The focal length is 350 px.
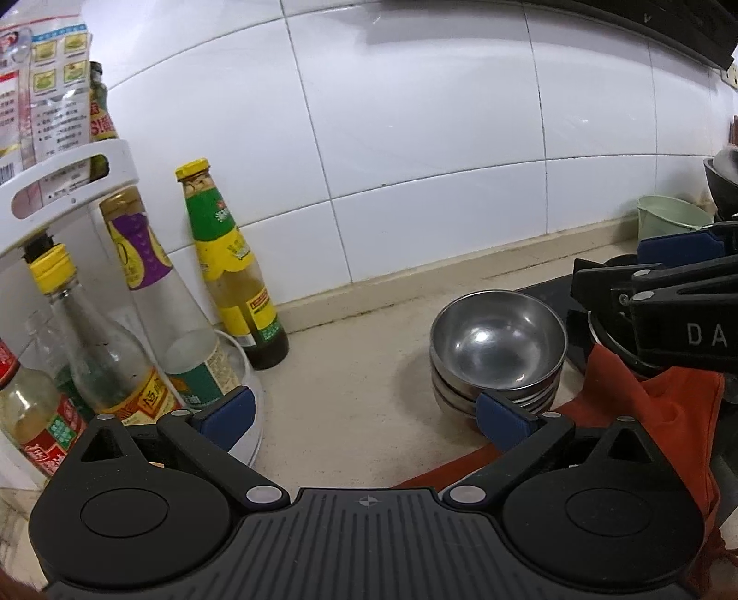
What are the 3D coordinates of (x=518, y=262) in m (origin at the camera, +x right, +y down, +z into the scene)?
(0.237, -0.079, 0.499)

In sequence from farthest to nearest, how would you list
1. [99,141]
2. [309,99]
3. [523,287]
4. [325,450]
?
[523,287] > [309,99] > [325,450] > [99,141]

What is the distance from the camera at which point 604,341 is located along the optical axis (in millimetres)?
322

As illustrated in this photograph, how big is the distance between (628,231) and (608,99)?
0.26 meters

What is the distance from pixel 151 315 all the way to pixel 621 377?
39.4 centimetres

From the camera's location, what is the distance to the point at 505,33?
32.3 cm

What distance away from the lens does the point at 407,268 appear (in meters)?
0.49

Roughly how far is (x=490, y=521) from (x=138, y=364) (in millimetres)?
235

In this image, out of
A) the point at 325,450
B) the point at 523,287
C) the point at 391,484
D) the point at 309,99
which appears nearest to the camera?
the point at 391,484

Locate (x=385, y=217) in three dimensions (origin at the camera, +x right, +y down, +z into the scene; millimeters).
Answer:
(25, -126, 442)

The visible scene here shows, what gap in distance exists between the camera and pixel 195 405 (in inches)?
10.92

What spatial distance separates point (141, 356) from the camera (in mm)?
206

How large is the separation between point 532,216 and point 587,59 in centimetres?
29.6

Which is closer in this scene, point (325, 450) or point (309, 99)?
point (325, 450)

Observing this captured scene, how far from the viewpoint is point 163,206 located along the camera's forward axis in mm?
371

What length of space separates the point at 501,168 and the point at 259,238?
0.34m

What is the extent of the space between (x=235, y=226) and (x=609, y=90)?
613 millimetres

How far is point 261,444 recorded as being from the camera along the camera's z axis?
33.0cm

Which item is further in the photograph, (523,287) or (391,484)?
(523,287)

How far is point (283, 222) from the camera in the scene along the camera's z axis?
0.42m

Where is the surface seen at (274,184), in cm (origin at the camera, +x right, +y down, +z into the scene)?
(-11.3, -15.8, 39.2)

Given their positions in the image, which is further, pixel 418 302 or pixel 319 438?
pixel 418 302

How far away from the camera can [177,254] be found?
1.334 feet
